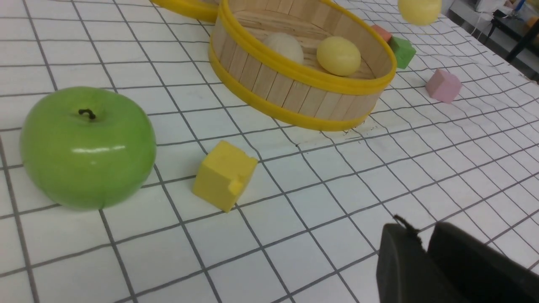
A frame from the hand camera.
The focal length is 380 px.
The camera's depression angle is 40 degrees.
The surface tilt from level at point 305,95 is 87 degrees.
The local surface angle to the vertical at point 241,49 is 1 degree.
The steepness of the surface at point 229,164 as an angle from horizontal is 1 degree.
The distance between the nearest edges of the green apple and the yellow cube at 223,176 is 1.4 in.
